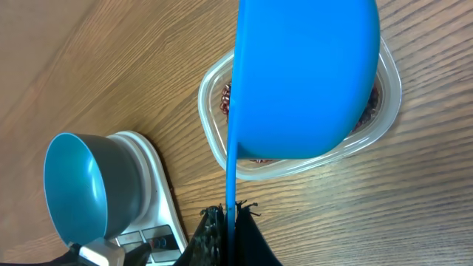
Prompt: Up or down, and how much, to bring the fingers in line with the scale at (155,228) in the wrist camera picture in mm? Return JSON. Positive means up.
Response: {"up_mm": -211}

Prompt: tcp to the scale along the approach axis, how far
Report lengths in mm. Return JSON.
Response: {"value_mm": 194}

Prompt: Side of the scale with respect to the end effector: left or right? Return JSON.
Response: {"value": "left"}

